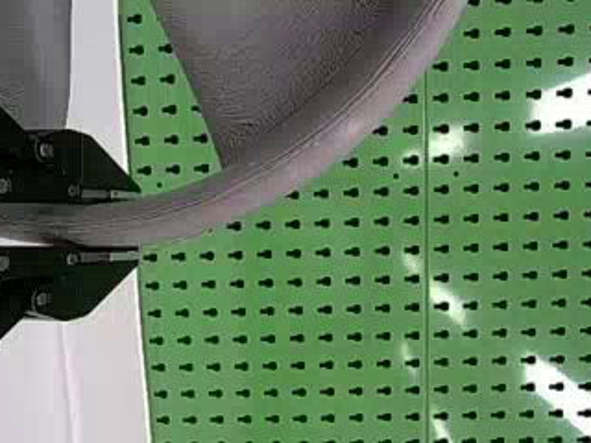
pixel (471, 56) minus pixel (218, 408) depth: -123 millimetres.
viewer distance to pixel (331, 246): 653 millimetres.
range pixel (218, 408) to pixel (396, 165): 519 millimetres.
